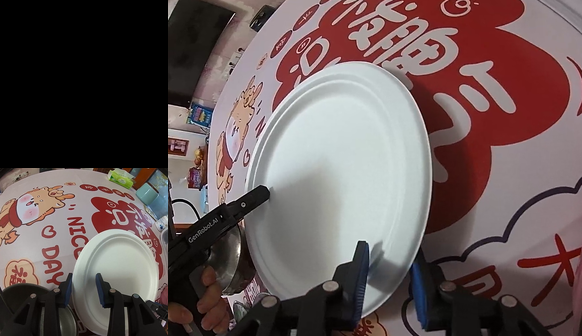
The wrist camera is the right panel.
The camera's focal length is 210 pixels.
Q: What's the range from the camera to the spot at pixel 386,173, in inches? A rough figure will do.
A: 5 in
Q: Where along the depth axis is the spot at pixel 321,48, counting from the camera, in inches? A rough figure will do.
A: 9 in
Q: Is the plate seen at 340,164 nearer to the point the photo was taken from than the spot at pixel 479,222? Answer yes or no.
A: no
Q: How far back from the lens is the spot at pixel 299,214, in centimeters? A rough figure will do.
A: 17 cm
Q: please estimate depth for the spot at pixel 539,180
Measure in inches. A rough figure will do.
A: 4 in
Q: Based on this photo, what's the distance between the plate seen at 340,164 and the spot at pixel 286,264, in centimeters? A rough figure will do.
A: 11 cm
